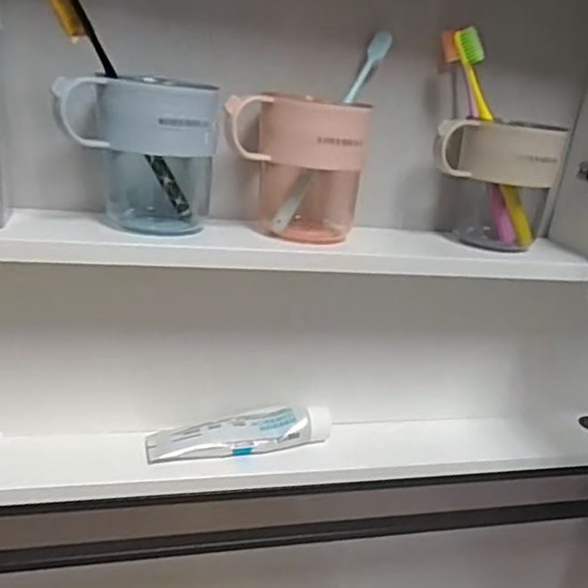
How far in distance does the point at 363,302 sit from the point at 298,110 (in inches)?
10.10

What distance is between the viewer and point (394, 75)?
59.4 cm

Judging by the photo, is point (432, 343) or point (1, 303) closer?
point (1, 303)

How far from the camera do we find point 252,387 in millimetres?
683

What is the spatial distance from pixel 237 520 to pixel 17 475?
262 mm

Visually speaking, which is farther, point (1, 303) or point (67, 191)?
point (1, 303)

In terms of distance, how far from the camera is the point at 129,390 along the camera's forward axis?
64.1 centimetres

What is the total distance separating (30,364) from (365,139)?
36.5 centimetres

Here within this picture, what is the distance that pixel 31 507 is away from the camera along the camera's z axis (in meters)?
0.512

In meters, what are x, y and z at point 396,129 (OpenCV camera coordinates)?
(0.091, -0.139, 0.605)

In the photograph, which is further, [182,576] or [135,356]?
[182,576]

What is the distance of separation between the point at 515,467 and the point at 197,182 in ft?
1.263

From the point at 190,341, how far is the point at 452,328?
273mm

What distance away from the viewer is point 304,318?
2.291 ft

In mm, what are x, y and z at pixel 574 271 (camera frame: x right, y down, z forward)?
(243, -18, 574)

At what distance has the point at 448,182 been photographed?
60.7cm

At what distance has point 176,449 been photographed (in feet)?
1.852

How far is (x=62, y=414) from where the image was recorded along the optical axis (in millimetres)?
631

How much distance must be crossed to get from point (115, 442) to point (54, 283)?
15.6 centimetres

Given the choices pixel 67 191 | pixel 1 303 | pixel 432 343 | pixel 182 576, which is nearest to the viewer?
pixel 67 191

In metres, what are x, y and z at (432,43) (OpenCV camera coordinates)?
(0.116, -0.205, 0.589)

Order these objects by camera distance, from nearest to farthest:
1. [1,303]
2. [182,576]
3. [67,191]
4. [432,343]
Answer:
[67,191]
[1,303]
[432,343]
[182,576]

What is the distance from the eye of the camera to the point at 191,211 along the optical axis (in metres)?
0.545
